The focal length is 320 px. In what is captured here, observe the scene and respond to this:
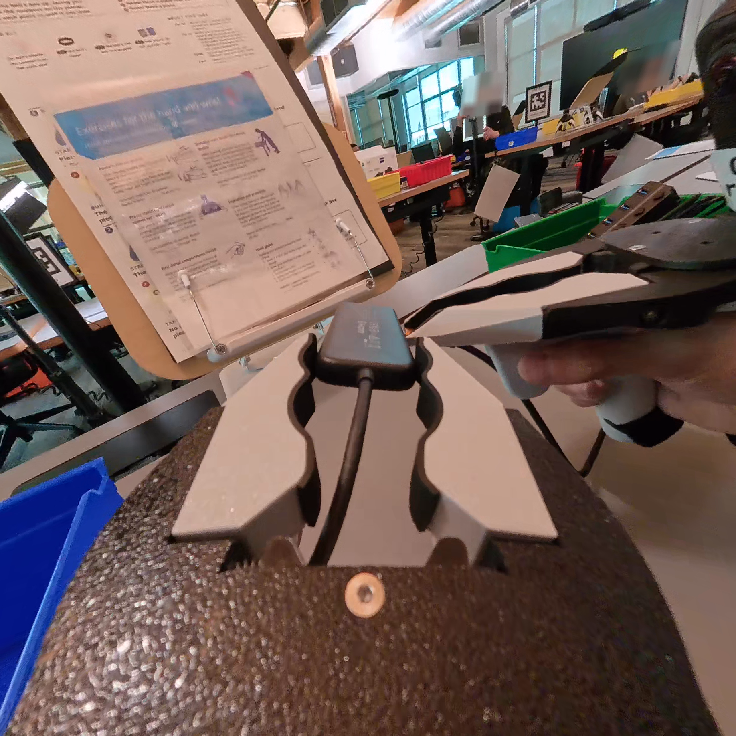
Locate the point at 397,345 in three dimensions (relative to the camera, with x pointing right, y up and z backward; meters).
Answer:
(0.013, 0.010, -0.136)

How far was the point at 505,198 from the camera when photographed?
314.8 centimetres

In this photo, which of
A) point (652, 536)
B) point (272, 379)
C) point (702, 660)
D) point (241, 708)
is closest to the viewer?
point (241, 708)

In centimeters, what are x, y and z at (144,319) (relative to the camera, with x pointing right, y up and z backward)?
(-22.6, 4.9, -32.8)

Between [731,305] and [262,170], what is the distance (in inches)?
16.85

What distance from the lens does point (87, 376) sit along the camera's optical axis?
285.4 cm

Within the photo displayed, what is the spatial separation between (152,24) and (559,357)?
1.822 ft

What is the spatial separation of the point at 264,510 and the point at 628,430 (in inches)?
8.45

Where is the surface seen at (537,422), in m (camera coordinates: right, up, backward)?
(0.148, -0.047, -0.280)

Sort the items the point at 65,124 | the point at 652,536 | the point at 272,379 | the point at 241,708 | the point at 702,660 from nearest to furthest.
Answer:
the point at 241,708, the point at 272,379, the point at 702,660, the point at 652,536, the point at 65,124

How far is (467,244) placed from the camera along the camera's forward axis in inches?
136.54

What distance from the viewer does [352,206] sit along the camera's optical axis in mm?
426

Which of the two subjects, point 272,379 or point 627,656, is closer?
point 627,656

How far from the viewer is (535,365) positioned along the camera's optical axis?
15.8 centimetres

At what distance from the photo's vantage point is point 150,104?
0.35m

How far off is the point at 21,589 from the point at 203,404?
0.27 meters

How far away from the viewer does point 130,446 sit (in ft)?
1.39

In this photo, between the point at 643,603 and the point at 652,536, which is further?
the point at 652,536

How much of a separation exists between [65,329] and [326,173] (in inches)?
22.34

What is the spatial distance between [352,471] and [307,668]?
0.171 feet

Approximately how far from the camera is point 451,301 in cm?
18.0

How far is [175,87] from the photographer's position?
1.196 ft
